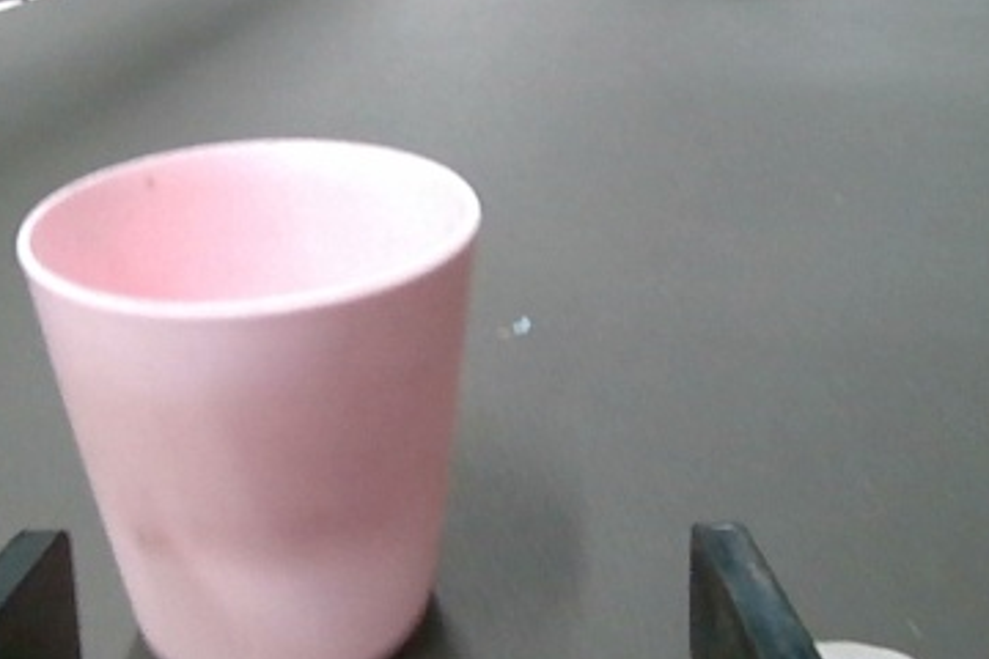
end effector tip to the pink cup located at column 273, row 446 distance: 3 centimetres
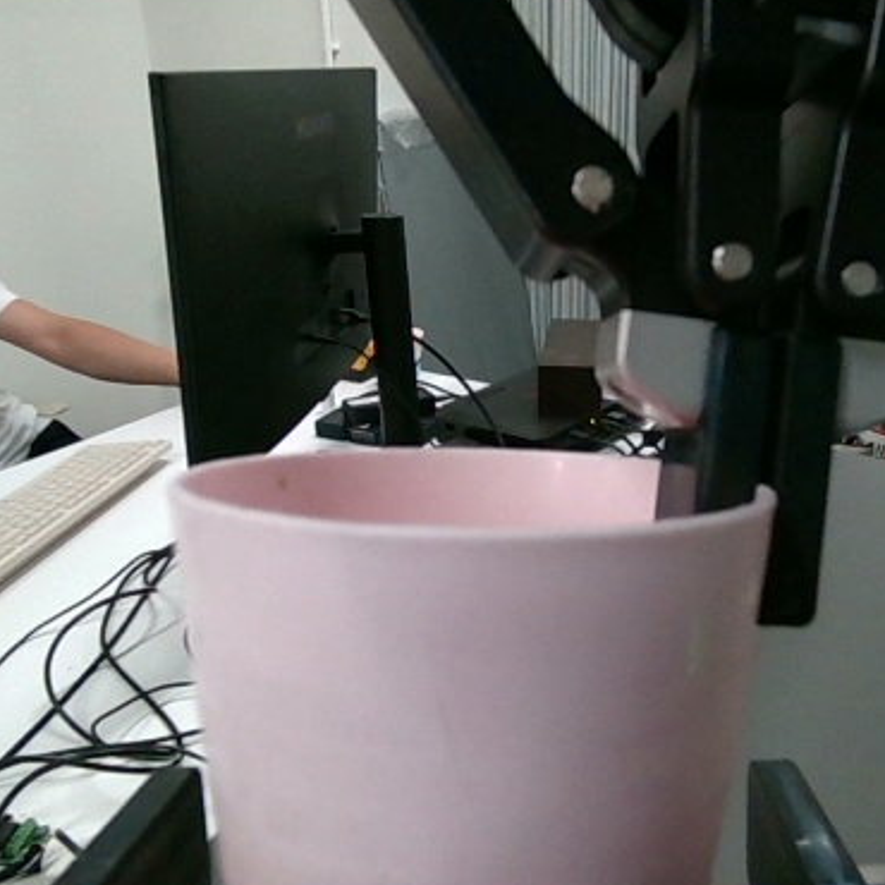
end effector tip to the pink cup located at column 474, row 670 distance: 7 centimetres
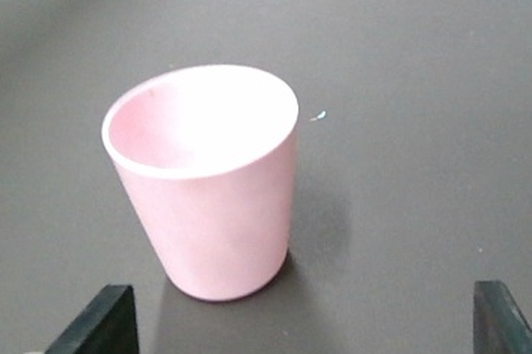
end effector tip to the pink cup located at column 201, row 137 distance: 13 centimetres
